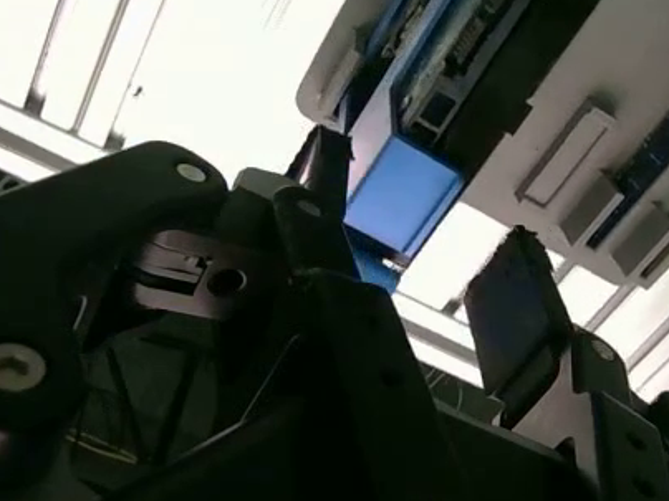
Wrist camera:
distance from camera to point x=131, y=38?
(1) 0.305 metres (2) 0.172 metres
1
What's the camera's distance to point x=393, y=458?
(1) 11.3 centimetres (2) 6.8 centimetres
2
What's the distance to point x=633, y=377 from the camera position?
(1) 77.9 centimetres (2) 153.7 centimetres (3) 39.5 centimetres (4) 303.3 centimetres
3
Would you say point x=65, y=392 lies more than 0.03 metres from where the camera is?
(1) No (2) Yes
2
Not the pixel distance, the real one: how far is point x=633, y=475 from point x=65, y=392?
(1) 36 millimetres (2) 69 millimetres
2
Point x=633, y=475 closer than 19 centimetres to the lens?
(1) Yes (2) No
1
